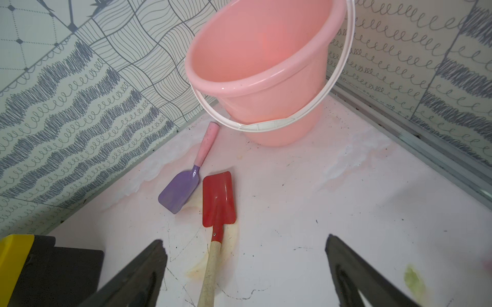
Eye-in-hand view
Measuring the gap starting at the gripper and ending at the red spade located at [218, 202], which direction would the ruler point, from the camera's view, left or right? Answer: Left
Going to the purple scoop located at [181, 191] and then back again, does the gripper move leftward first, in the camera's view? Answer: Yes
